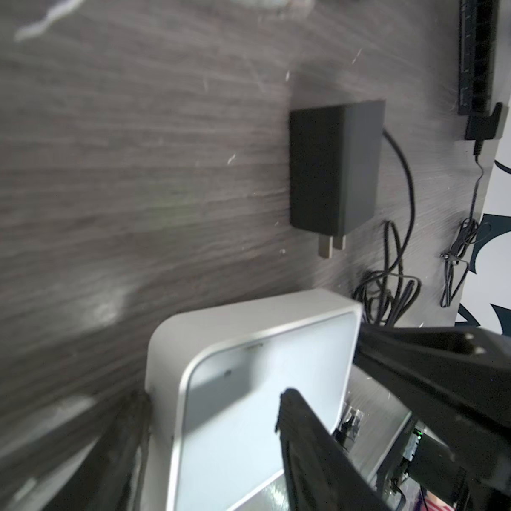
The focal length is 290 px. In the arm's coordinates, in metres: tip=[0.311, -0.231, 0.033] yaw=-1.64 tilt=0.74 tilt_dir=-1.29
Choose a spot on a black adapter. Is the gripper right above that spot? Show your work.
Black adapter: at (335, 139)
Spot straight below the gripper: (210, 409)
Offset right in the picture ≈ 0.056 m
Offset up in the picture ≈ 0.083 m
Picture right, in the arm's axes = (cos(yaw), sin(yaw)) = (cos(-1.64), sin(-1.64)) = (-0.069, -0.998)
Picture up, in the arm's axes = (-sin(yaw), cos(yaw)) = (0.998, -0.069)
Move = offset right · picture right + offset up · picture up = 0.056 · (-0.069, -0.998) + 0.083 · (0.998, -0.069) = (0.079, -0.062) m
New position = tip + move = (0.311, -0.231) + (0.079, -0.062) = (0.390, -0.293) m
Length of the move = √(0.079² + (-0.062)²) = 0.100 m
Lined up (within 0.02 m)? 0.100 ≥ 0.02, so no
